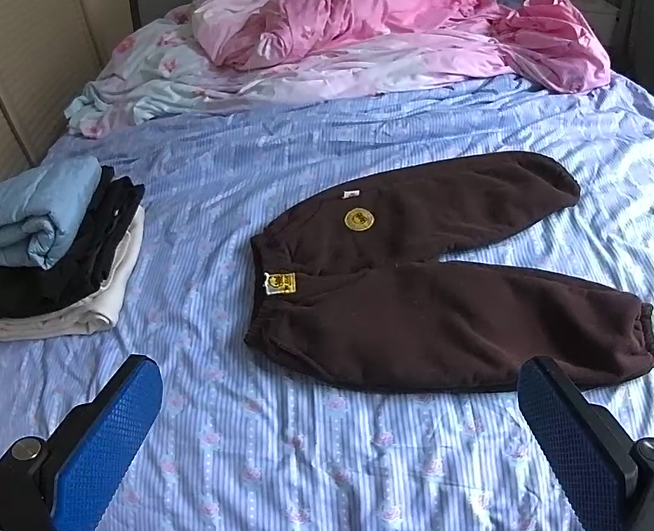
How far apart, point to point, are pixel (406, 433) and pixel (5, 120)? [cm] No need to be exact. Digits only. 187
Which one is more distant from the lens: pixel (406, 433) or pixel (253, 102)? pixel (253, 102)
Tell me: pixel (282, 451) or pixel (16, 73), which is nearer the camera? pixel (282, 451)
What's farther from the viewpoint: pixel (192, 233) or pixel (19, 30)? pixel (19, 30)
